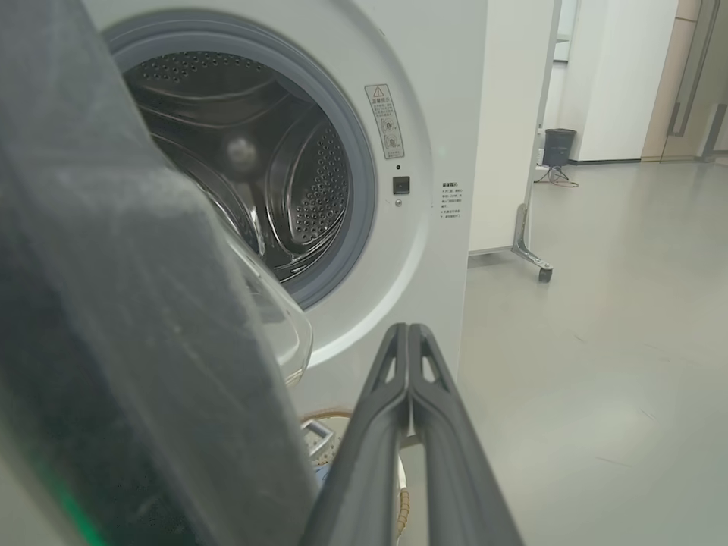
Is it the spot at pixel (607, 74) or the spot at pixel (492, 111) that's closer to the camera?
The spot at pixel (492, 111).
I'd like to know the distance between the spot at pixel (508, 104) and the spot at pixel (492, 111).
~0.06 meters.
Give me the depth of the spot at pixel (508, 104).
~1.14 meters.
nearer the camera? the spot at pixel (691, 217) or the spot at pixel (706, 306)
The spot at pixel (706, 306).
Quick check: how far is the spot at pixel (691, 217) from the spot at pixel (607, 74)?
~1.63 meters.
